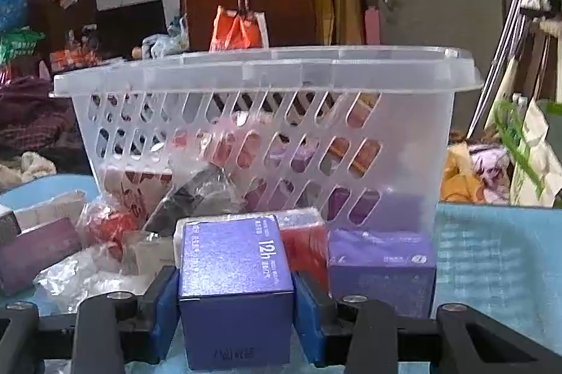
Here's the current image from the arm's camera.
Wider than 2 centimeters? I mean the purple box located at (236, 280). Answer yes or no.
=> yes
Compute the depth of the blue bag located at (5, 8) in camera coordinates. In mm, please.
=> I'd say 2809 millimeters.
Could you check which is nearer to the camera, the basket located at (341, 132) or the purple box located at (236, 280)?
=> Closer: the purple box
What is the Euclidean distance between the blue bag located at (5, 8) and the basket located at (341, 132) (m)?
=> I'd say 3.304 meters.
